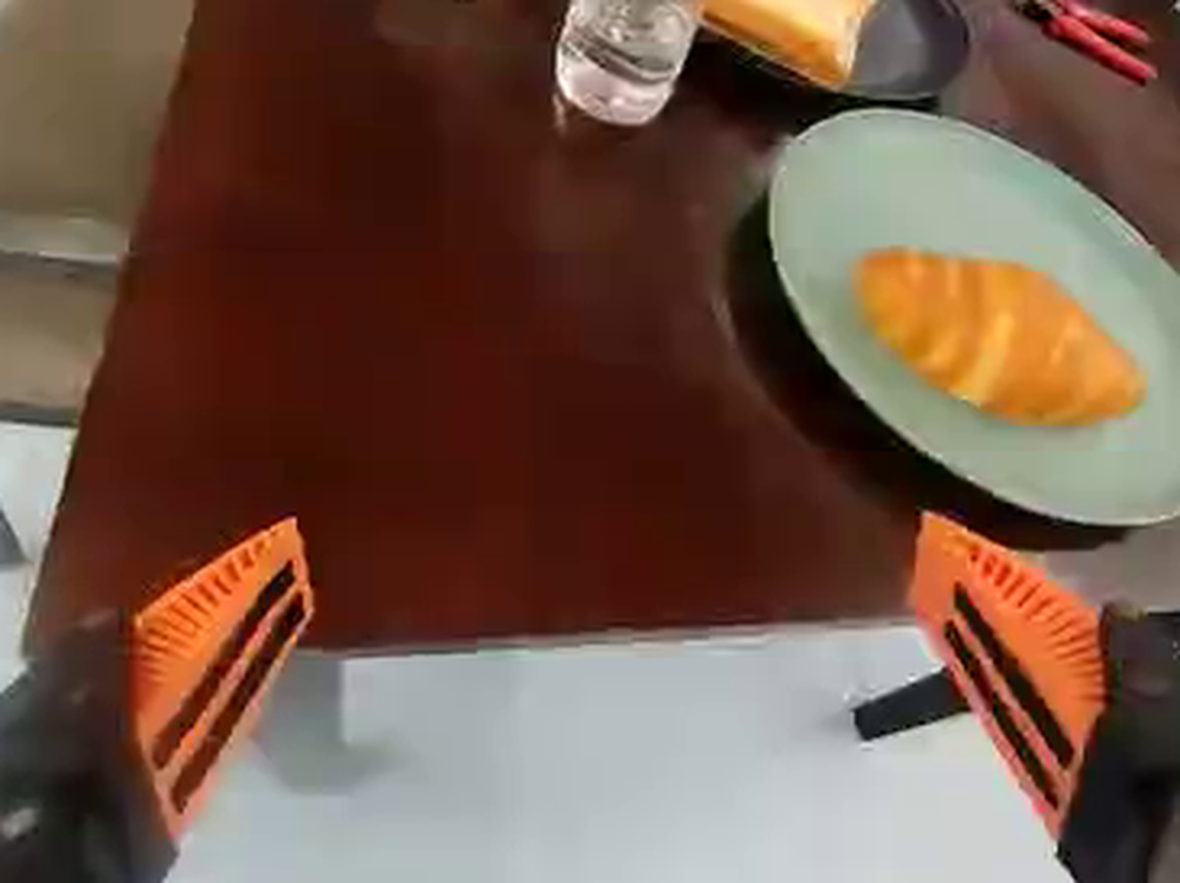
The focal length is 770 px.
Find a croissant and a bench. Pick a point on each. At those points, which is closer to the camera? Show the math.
Croissant: at (1001, 336), depth: about 33.5 cm
Bench: at (452, 317), depth: about 30.3 cm
Depths: 30.3 < 33.5
Closer to the camera: bench
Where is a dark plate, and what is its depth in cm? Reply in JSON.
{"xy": [920, 46], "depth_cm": 52.2}
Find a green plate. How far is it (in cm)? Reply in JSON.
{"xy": [907, 175], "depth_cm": 42.7}
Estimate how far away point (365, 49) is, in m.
0.371
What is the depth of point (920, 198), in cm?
42.1
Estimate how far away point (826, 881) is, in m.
0.899
